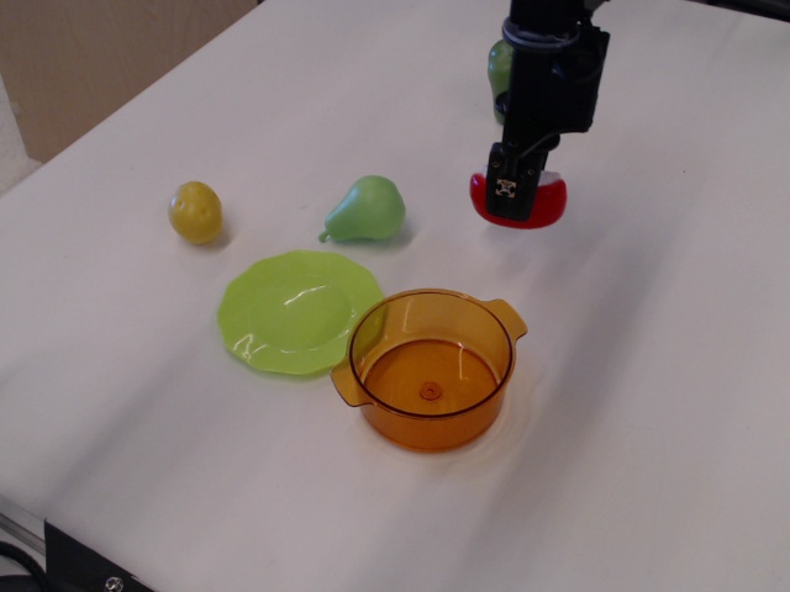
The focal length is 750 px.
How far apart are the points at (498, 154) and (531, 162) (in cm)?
1.9
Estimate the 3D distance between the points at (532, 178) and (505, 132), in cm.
3.0
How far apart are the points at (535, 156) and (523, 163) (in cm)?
0.9
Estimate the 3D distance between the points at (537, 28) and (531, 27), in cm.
0.3
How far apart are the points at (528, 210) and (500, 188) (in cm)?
3.5
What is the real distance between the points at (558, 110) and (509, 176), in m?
0.045
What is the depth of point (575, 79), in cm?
38.6
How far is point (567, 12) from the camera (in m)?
0.370
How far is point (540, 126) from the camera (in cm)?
40.3
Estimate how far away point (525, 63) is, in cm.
38.9
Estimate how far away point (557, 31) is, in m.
0.373
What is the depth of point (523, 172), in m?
0.408
